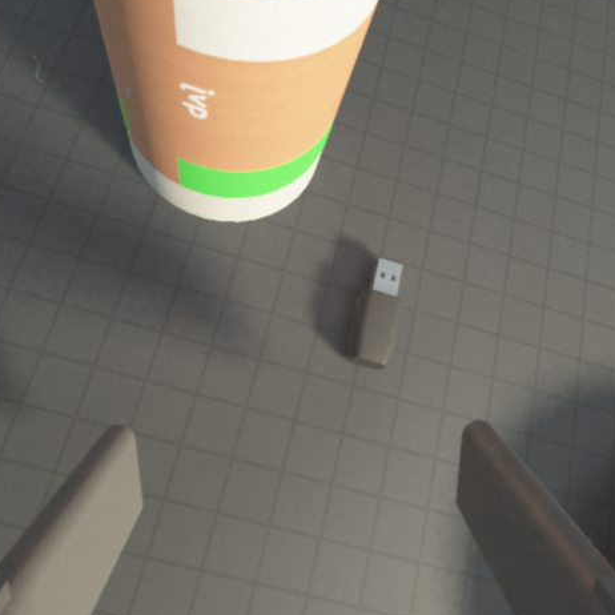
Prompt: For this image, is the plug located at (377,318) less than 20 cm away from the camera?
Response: Yes.

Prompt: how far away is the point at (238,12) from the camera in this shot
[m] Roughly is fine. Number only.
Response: 0.09

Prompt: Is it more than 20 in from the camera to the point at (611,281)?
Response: No.

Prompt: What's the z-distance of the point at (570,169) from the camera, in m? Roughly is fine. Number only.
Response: 0.19

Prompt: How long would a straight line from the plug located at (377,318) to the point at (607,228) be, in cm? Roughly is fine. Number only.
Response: 11

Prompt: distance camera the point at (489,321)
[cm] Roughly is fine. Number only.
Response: 17

